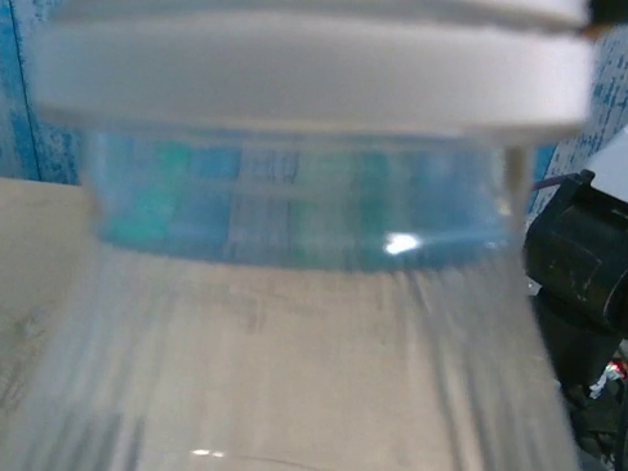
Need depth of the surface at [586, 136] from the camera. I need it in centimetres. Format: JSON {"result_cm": 61.4}
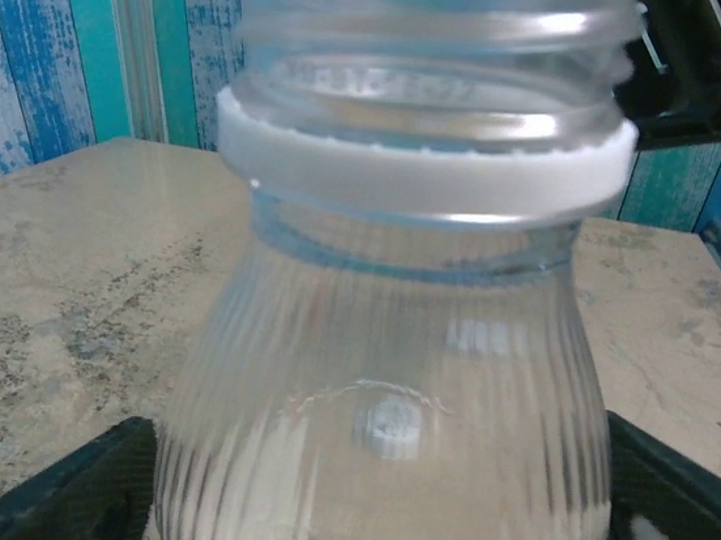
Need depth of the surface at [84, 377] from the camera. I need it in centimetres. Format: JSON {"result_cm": 28.0}
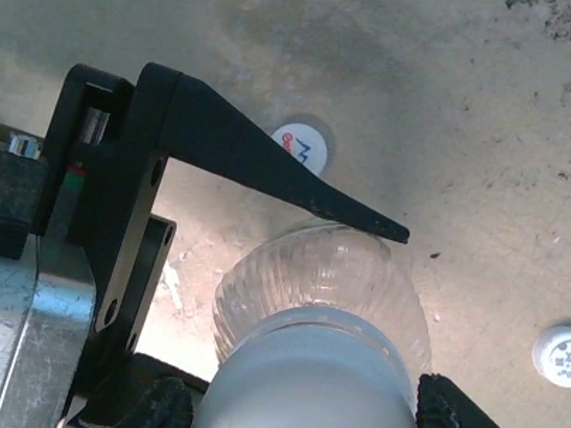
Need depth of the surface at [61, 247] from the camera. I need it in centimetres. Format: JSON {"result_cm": 13.7}
